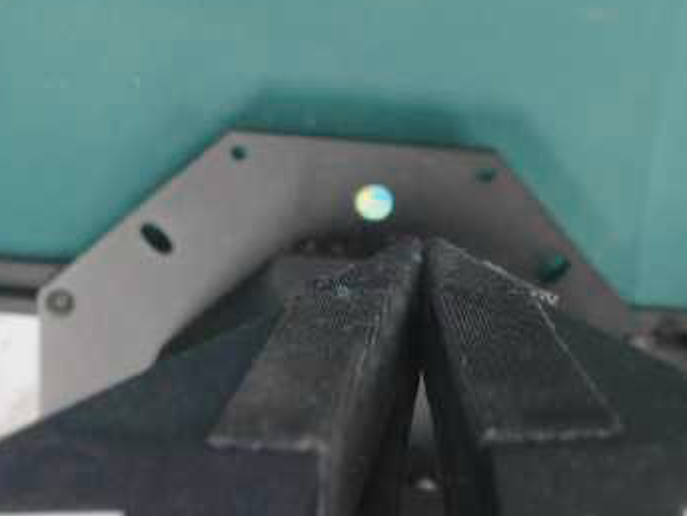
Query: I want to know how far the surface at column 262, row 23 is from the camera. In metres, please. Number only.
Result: 0.413
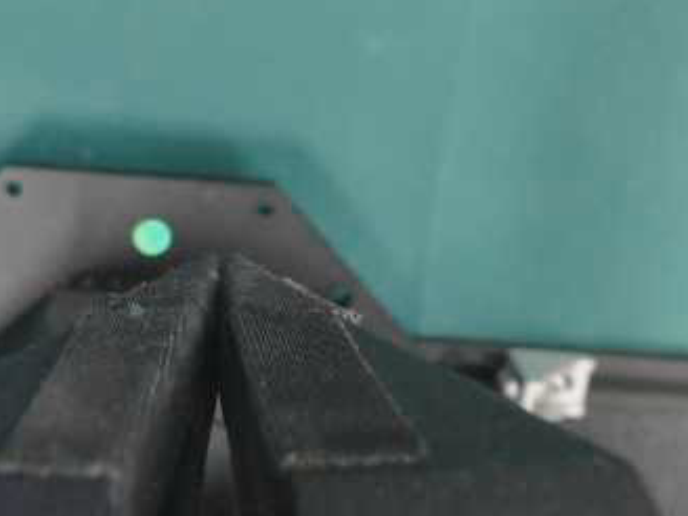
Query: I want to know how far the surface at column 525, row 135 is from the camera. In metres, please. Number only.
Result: 0.450
